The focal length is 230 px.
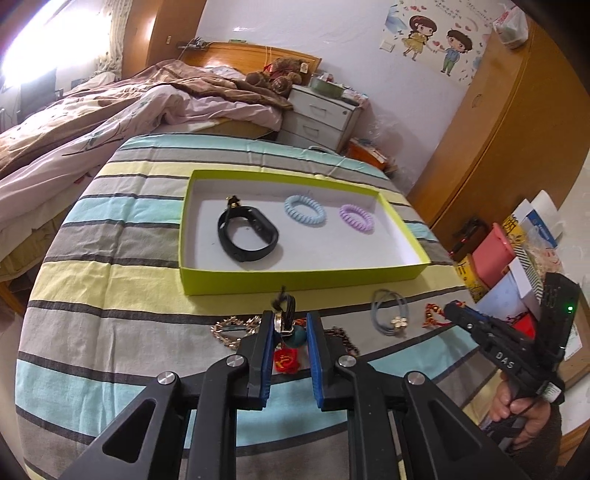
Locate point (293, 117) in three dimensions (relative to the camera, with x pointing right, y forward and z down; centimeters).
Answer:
(0.4, 117.3, -84.7)

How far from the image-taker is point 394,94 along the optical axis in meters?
1.188

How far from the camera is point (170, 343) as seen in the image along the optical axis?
0.457 ft

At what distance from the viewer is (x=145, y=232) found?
19.2 centimetres

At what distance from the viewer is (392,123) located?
4.344ft

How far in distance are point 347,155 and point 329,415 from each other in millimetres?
1518

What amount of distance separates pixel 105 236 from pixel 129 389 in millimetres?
148

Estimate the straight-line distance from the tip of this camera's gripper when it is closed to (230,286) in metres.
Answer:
0.065

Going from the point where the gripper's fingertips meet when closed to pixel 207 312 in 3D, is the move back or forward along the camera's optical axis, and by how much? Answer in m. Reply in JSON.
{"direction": "forward", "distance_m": 0.035}

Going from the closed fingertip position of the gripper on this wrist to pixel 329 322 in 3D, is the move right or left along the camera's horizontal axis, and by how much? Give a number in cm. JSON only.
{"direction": "right", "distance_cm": 3.2}

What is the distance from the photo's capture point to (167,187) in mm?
248

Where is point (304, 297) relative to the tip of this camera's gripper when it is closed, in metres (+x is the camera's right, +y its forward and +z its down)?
(0.011, 0.072, 0.001)

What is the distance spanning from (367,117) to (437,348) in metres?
1.644

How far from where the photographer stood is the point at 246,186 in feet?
0.887

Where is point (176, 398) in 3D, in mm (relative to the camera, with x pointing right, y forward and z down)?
(-39, 58, 47)

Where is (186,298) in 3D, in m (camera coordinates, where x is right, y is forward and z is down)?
(-0.086, 0.167, 0.033)

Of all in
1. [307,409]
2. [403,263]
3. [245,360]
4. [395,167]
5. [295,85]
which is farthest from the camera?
[395,167]

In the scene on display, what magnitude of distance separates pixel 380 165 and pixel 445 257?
4.086ft

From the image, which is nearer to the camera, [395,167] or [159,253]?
[159,253]

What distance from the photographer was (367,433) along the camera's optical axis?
44 mm

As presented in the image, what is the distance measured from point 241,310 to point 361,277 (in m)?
0.117

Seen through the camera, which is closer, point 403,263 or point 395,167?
point 403,263

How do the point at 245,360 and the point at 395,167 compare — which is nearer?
the point at 245,360

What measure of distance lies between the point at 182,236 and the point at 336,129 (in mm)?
1257

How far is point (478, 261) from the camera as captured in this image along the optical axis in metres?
0.759

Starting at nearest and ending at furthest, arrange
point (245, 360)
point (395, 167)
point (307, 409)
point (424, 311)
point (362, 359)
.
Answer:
point (245, 360) < point (307, 409) < point (362, 359) < point (424, 311) < point (395, 167)

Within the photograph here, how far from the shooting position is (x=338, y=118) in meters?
1.086
